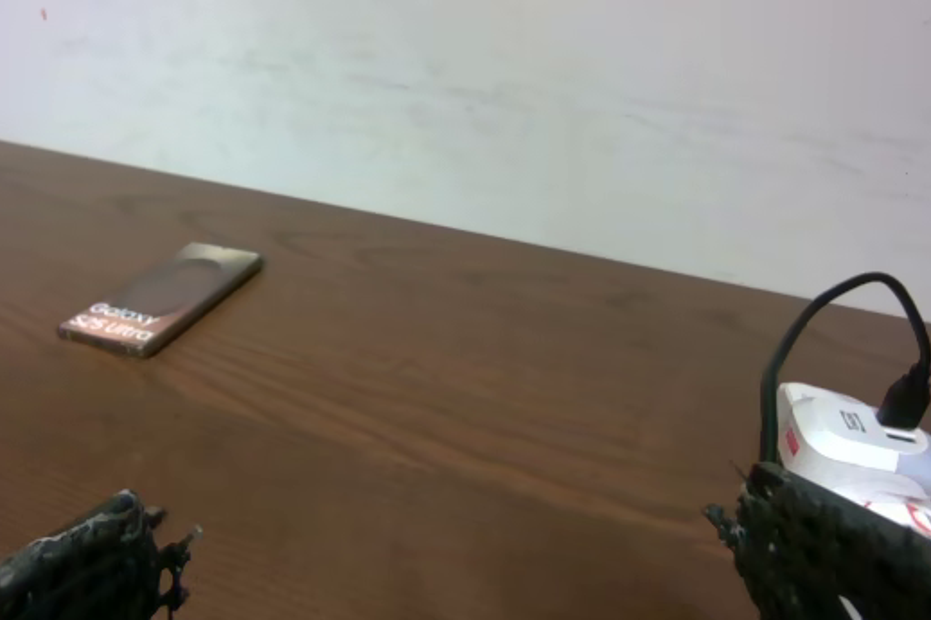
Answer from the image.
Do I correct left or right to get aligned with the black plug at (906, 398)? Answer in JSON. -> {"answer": "right"}
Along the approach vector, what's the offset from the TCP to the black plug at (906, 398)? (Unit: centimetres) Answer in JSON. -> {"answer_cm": 17.9}
